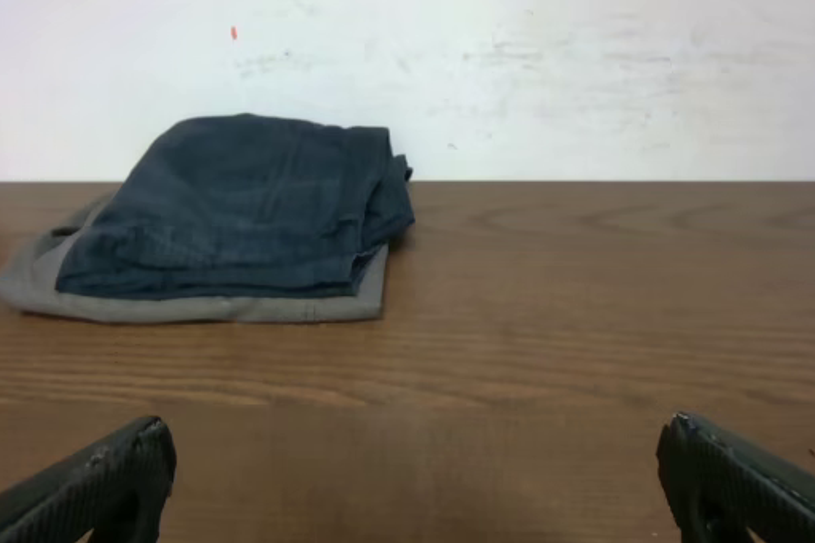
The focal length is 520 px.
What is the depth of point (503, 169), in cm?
60.7
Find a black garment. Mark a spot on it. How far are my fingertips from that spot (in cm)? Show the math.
Where the fingertips would meet: at (413, 441), depth ≈ 9.5 cm
Black garment: at (253, 210), depth ≈ 44.7 cm
Forward = object depth - fingertip depth = 44.7 - 9.5 = 35.2 cm
Right of the fingertips ≈ -14.2 cm
Down from the fingertips ≈ -7.5 cm
Straight-line distance = sqrt(forward^2 + right^2 + down^2) = sqrt(35.2^2 + (-14.2)^2 + (-7.5)^2) = 38.7 cm
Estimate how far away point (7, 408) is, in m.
0.32
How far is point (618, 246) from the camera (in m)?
0.48
